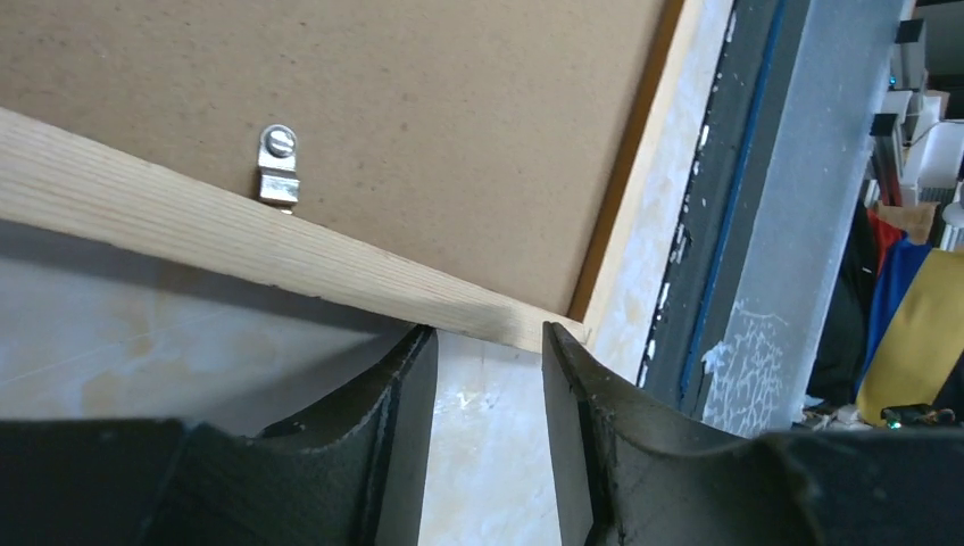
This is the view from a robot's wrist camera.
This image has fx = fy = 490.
Q1. Please estimate the fingertips' distance from the small metal clip.
A1. 7.9 cm

